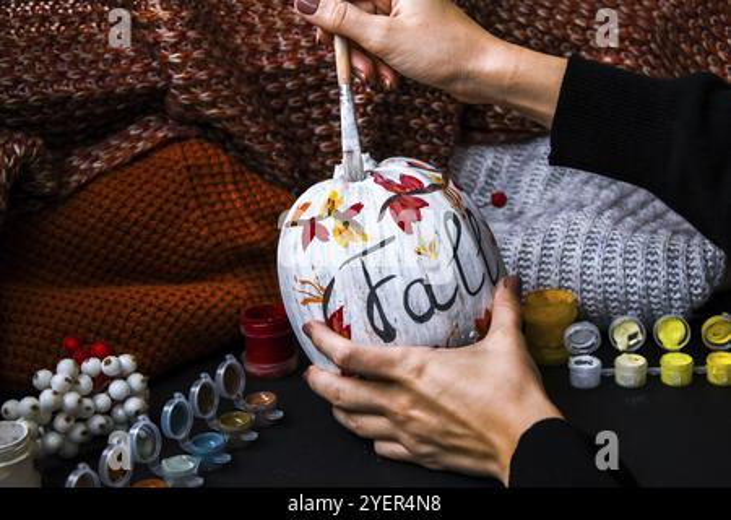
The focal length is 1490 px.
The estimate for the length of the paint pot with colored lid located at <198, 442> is 0.049 meters.
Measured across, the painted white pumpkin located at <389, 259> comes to 0.132 meters.
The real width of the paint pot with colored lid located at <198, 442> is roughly 0.023 meters.
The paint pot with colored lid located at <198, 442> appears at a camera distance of 0.884 meters.
